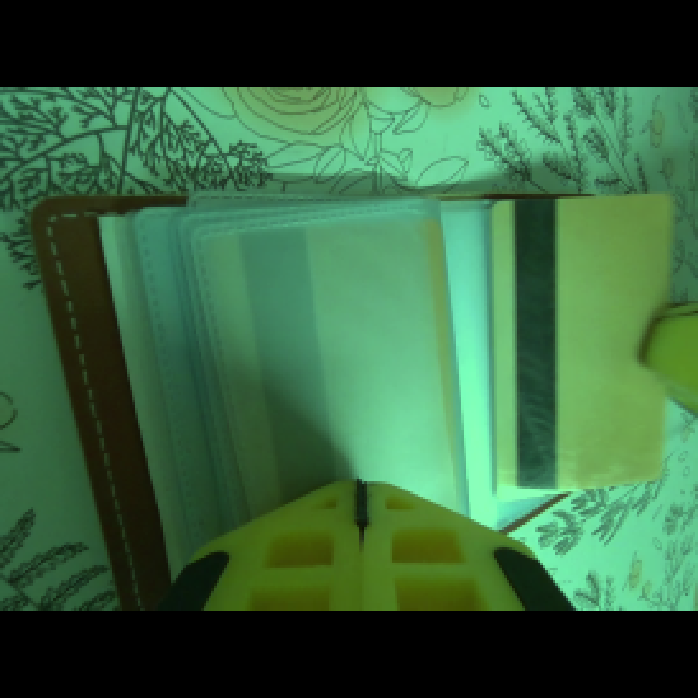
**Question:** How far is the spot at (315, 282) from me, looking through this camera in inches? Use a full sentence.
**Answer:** From the look of it, the spot at (315, 282) is 3.3 inches from the camera.

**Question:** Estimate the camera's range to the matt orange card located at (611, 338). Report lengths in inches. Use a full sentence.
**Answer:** The matt orange card located at (611, 338) lies at roughly 4.9 inches from the camera.

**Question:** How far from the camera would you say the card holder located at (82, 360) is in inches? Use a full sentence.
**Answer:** Measured from the camera, the card holder located at (82, 360) is 2.9 inches away.

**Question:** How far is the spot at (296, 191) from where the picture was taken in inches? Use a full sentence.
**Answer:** The distance between the lens and the spot at (296, 191) is 3.6 inches.

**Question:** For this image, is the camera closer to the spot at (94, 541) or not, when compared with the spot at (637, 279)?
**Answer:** Yes.

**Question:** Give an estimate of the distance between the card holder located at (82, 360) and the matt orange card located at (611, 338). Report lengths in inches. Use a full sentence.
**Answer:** The estimated distance from the matt orange card located at (611, 338) to the card holder located at (82, 360) is 5.2 inches.

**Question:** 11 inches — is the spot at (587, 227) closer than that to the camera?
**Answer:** Yes.

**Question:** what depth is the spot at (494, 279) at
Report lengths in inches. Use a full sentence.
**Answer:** Relative to the camera, the spot at (494, 279) sits at a depth of 4.6 inches.

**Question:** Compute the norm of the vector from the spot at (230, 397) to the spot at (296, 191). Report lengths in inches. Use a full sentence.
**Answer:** A string stretched from the spot at (230, 397) to the spot at (296, 191) would measure 1.8 inches.

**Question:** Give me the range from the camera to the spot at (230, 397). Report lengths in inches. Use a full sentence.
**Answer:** From the look of it, the spot at (230, 397) is 3.1 inches from the camera.

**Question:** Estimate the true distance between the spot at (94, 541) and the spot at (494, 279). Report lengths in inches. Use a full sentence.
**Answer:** The distance from the spot at (94, 541) to the spot at (494, 279) is 4.3 inches.

